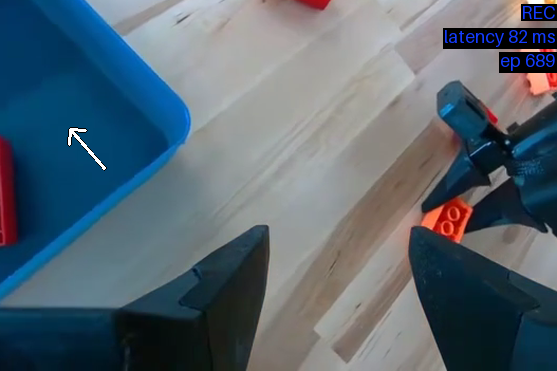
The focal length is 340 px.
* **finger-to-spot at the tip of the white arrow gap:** 22.6 cm
